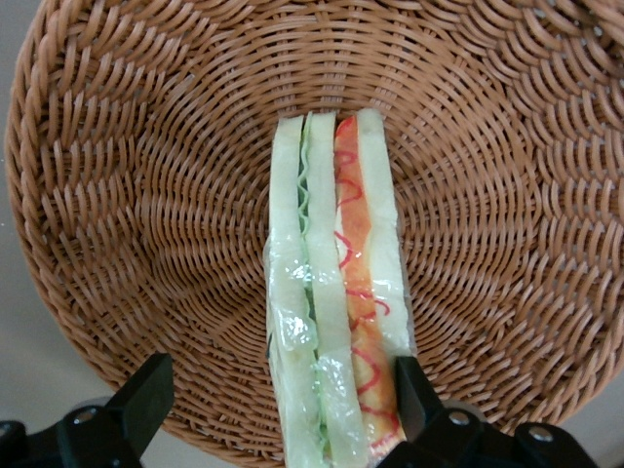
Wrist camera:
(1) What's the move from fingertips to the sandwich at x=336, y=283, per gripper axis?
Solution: Right by 2 centimeters / up by 4 centimeters / back by 2 centimeters.
